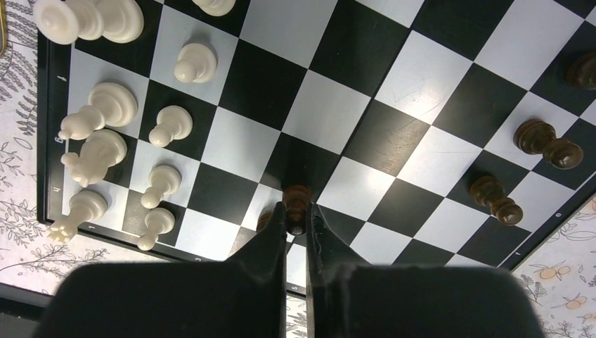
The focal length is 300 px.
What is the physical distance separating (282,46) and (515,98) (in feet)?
0.356

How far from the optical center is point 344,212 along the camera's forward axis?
0.556ft

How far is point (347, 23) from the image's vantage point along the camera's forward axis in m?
0.123

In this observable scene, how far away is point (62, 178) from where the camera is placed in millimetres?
159

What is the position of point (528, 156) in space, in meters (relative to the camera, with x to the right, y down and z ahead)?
(0.116, -0.008, 0.153)

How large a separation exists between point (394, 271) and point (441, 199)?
0.486 ft

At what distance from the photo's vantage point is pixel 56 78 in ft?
0.437

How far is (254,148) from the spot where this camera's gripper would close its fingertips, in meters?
0.037

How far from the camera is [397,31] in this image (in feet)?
0.409

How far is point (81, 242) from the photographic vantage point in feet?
0.664

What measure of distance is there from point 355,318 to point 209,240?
0.162m

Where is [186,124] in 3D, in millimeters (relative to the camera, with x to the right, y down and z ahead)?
(-52, -22, 139)

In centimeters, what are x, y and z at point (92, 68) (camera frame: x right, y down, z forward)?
(-9.1, -4.5, 13.1)

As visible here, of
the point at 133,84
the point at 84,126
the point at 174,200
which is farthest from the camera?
the point at 174,200

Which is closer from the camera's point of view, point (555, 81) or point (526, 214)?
point (555, 81)

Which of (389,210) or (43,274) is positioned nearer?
(389,210)

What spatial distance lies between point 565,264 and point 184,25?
28.1cm

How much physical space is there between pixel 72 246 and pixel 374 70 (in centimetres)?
22.1

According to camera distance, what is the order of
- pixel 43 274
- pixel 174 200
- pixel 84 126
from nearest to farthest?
pixel 84 126 < pixel 174 200 < pixel 43 274

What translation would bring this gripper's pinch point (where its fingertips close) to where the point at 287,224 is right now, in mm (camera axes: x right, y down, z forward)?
(-5, 3, -24)

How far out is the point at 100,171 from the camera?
131 mm

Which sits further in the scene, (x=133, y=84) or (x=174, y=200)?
(x=174, y=200)

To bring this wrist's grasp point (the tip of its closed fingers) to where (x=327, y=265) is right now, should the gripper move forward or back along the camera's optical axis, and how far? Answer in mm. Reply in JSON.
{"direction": "back", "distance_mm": 74}

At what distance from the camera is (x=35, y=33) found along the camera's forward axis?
140 mm

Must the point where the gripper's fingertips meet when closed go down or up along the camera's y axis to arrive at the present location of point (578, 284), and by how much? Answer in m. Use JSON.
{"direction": "down", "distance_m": 0.064}

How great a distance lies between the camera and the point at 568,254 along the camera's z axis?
0.685 ft

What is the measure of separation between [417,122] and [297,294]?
0.439 feet
